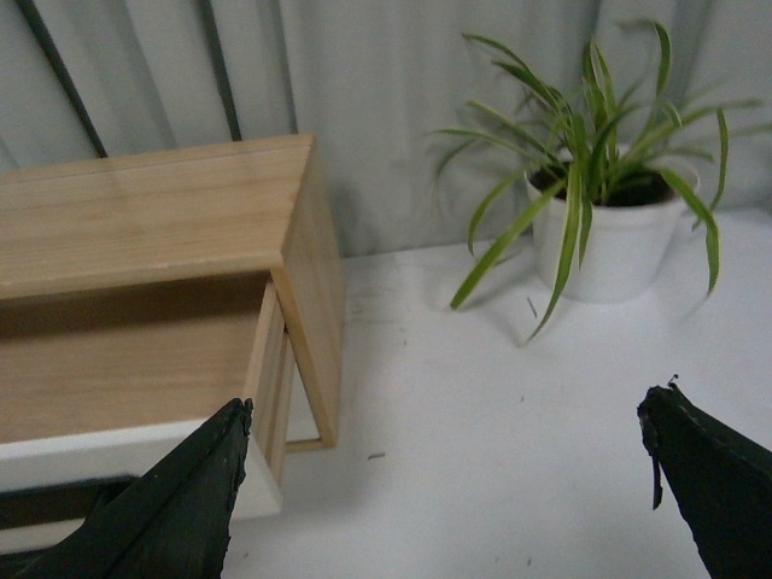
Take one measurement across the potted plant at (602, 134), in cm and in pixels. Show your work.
True size ≈ 28.9 cm
Edges: (594, 40), (616, 300)
Apparent size = √((616 - 594)² + (300 - 40)²) = 261 px
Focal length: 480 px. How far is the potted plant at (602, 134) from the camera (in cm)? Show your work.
Distance = focal length · true size / apparent size = 480 · 28.9 / 261 = 53.1 cm
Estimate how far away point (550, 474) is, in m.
0.40
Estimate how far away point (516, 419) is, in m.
0.45
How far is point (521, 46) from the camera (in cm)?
53.7
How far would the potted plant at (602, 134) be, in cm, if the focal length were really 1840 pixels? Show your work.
Distance = focal length · true size / apparent size = 1840 · 28.9 / 261 = 203.7 cm
